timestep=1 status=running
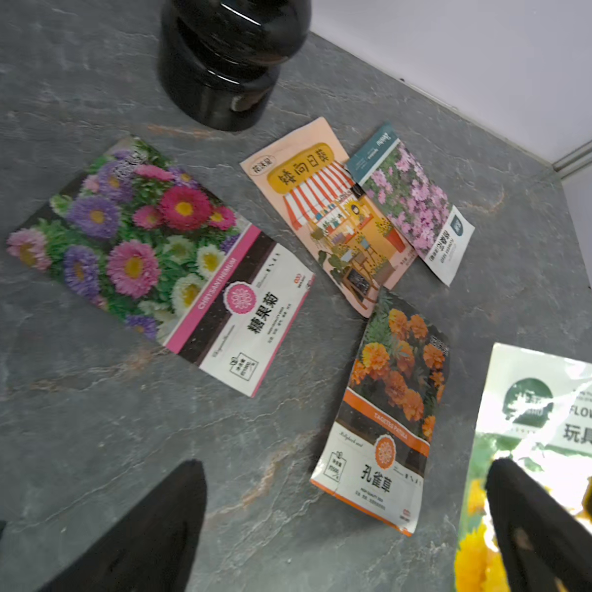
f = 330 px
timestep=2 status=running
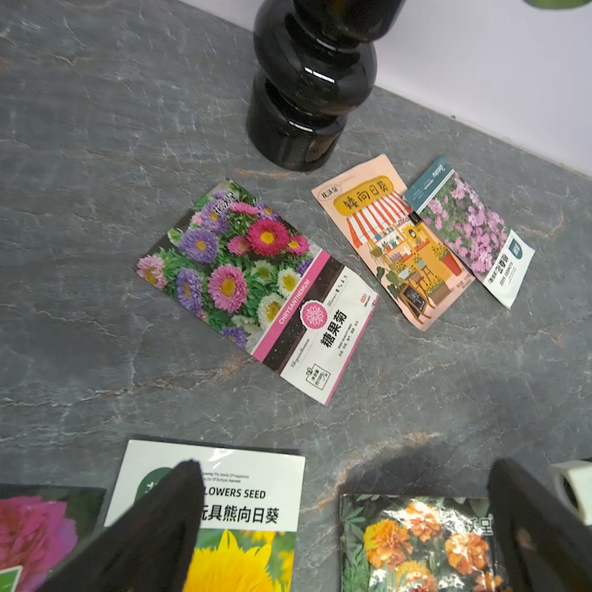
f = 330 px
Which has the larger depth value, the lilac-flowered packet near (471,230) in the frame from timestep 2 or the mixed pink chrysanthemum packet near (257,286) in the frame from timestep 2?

That's the lilac-flowered packet.

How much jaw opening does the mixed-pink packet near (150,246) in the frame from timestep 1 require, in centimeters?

11.4 centimeters

